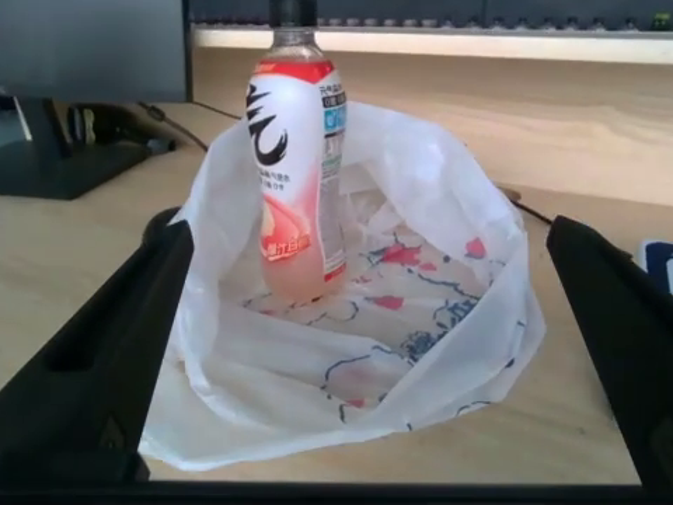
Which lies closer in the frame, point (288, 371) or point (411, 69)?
point (288, 371)

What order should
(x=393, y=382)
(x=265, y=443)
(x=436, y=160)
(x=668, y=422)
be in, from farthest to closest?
1. (x=436, y=160)
2. (x=393, y=382)
3. (x=265, y=443)
4. (x=668, y=422)

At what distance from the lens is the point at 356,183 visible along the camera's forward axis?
0.461 metres

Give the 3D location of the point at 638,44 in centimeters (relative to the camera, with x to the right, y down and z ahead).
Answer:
(25.2, -17.4, 38.1)

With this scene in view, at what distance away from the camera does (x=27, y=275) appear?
0.418 m

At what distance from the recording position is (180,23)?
1.711ft

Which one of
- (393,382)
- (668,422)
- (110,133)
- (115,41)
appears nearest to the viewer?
(668,422)

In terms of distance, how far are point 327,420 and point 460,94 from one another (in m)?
0.438

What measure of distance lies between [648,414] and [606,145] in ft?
1.723

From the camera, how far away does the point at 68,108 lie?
66.5 centimetres

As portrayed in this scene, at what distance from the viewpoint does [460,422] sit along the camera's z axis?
267mm

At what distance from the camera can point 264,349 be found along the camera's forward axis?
0.307 metres

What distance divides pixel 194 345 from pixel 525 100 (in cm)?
45.4

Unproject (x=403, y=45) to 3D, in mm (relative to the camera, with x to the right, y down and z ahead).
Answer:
(66, -204, 455)

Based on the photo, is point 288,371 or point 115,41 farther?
point 115,41

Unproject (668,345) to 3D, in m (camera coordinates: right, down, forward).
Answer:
(0.057, 0.016, 0.079)

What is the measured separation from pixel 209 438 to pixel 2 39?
0.581 meters

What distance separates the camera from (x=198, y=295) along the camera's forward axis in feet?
0.969

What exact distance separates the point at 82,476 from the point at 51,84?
2.109 feet

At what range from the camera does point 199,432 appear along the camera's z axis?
23.4 cm

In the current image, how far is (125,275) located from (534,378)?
0.276m

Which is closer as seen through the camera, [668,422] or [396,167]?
[668,422]

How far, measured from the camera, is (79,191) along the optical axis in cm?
56.7
